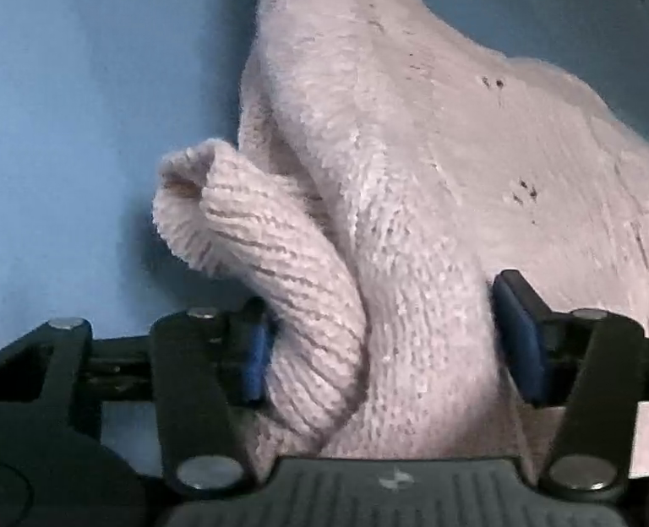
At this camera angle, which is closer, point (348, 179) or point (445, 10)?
point (348, 179)

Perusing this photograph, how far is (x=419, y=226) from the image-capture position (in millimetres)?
141

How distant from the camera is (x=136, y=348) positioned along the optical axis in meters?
0.106

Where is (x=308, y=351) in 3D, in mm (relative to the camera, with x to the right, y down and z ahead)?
(-3, 19, 132)

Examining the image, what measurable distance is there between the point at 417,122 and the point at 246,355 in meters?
0.086

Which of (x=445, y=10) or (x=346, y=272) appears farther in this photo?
(x=445, y=10)

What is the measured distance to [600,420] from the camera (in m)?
0.073

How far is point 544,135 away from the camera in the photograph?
18.5cm

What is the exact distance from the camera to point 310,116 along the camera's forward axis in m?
0.158

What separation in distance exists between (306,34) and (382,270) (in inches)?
3.02

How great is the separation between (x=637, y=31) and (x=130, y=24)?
2.088 ft

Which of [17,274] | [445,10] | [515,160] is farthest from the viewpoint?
[445,10]

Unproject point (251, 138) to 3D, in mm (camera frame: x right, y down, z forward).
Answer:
(-21, -35, 176)

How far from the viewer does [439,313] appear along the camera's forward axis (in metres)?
0.129

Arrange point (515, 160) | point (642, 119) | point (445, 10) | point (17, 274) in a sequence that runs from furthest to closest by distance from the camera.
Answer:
point (642, 119) > point (445, 10) > point (515, 160) > point (17, 274)

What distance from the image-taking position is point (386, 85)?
0.166 m

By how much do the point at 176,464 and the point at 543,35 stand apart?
46.1cm

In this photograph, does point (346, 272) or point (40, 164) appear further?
point (40, 164)

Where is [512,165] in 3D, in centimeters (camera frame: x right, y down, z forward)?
(5.4, -2.7, 17.3)

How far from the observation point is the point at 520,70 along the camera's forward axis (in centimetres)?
19.8

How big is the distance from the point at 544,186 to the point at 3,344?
153 millimetres

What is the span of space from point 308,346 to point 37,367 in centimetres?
5.6

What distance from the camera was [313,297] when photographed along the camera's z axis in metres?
0.134
